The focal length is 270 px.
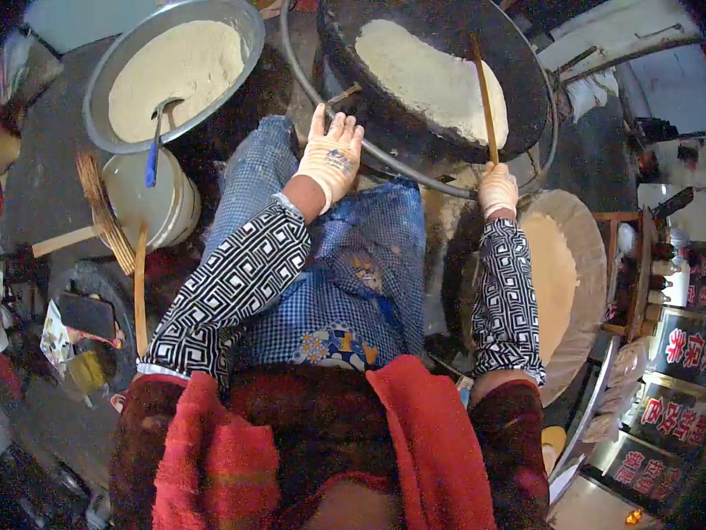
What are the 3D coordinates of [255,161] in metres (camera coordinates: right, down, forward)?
(-0.163, -0.171, 0.406)

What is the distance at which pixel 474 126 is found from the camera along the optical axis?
17.90 inches

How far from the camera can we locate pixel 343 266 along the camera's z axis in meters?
0.47

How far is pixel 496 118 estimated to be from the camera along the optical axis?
0.44m

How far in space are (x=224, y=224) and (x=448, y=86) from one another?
50.0cm

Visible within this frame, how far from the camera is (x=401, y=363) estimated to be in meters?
0.26

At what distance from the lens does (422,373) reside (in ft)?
0.83

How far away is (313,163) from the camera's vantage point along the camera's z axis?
368 millimetres

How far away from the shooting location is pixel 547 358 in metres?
0.86

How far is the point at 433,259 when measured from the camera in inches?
40.80

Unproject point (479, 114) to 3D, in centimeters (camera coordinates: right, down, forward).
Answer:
(26.3, -31.1, 45.6)

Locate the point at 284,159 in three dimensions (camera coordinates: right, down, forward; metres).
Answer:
(-0.119, -0.184, 0.436)

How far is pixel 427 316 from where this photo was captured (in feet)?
3.35

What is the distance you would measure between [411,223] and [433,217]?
22.14 inches

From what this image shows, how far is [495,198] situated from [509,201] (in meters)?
0.03
